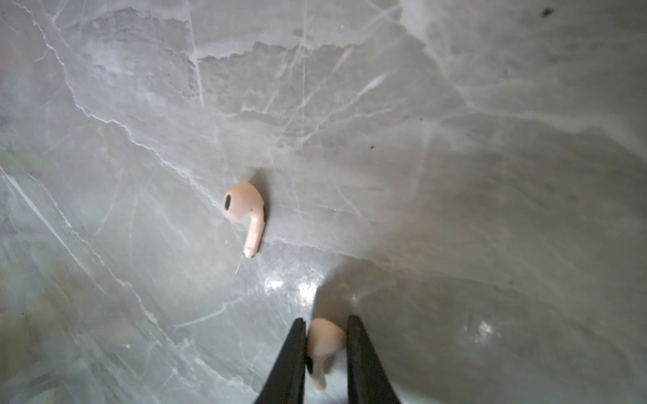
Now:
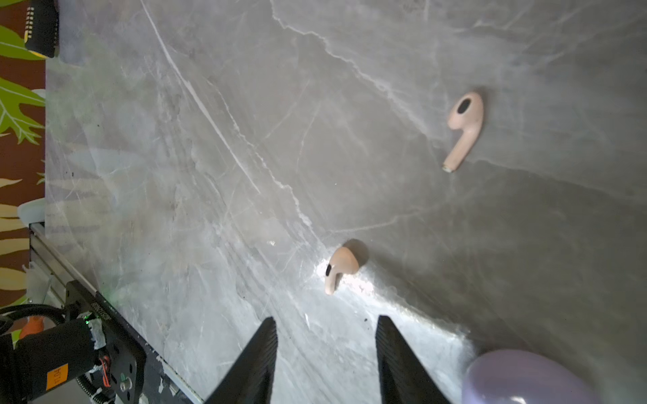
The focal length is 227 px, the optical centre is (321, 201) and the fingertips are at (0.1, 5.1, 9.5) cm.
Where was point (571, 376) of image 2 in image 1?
out of view
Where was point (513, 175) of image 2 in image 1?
[304, 252]
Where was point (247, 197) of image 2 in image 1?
[94, 299]
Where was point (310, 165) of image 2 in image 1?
[142, 259]
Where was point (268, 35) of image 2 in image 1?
[75, 124]
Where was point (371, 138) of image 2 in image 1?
[186, 226]
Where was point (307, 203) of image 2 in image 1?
[148, 299]
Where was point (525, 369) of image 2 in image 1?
out of view
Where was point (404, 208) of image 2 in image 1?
[228, 294]
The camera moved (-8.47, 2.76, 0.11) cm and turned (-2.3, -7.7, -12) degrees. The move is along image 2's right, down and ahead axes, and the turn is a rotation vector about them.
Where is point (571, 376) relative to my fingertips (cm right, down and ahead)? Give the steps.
Match in image 1: out of view, so can't triangulate
Estimated depth ≈ 8.9 cm
Right of the camera ≈ 9.8 cm
Down from the camera ≈ 6.4 cm
From the fingertips = (right, down, depth) − fingertips = (9.8, 6.4, 8.9) − (0.1, 5.1, 9.5) = (9.7, 1.3, -0.6) cm
Between the fingers? no
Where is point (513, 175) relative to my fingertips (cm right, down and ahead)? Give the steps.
Match in image 1: (304, 252)
Lens distortion: small
With the camera's turn undone = (304, 252) rotated by (2.3, 7.7, 12) degrees = (325, 241)
Parallax in x = 325 − 513 = -188 px
Pixels from centre = 325 − 321 = 4 px
Depth = (focal length × move right − pixels from centre × move ahead) ÷ parallax = (227 × (-8.47) − 4 × 0.11) ÷ (-188) = (-1922.69 − 0.44) ÷ (-188) = -1923.13 ÷ (-188) = 10.2 cm
Right of the camera = (x − centre x) × depth ÷ focal length = (513 − 321) × 10.2 ÷ 227 = 8.6 cm
Down from the camera = (y − centre y) × depth ÷ focal length = (175 − 201) × 10.2 ÷ 227 = -1.2 cm
From the fingertips = (right, down, depth) − fingertips = (8.6, -1.2, 10.2) − (0.1, 5.1, 9.5) = (8.5, -6.3, 0.7) cm
Between the fingers? no
